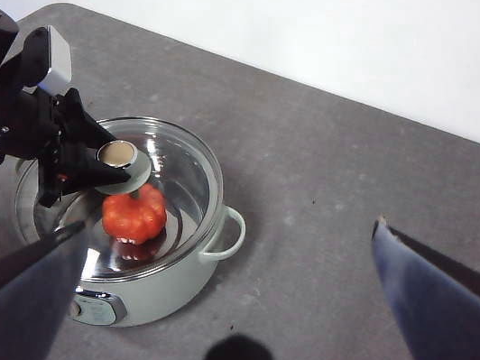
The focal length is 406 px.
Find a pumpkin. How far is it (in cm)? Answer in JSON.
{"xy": [135, 215], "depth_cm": 49.3}
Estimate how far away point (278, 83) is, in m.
0.865
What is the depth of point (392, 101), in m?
0.809
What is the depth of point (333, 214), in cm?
64.4
